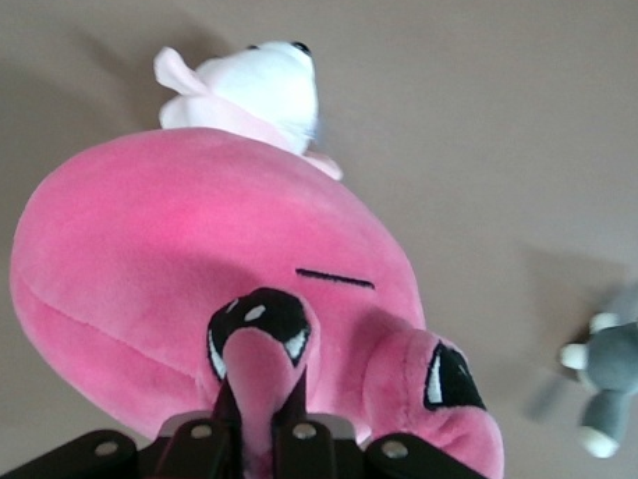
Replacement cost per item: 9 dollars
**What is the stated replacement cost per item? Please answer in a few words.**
9 dollars

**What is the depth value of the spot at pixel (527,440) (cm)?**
89.6 cm

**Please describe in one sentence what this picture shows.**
A black gripper is positioned at a large pink plush toy, with a white plush toy behind it and part of a grey and white plush toy at the right, all against a plain surface.

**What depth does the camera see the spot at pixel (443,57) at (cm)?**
61.3 cm

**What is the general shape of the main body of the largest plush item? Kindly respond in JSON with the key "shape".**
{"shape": "rounded"}

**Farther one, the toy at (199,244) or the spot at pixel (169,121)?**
the spot at pixel (169,121)

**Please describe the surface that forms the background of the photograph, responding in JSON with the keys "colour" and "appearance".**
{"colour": "greyish beige", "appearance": "plain and smooth"}

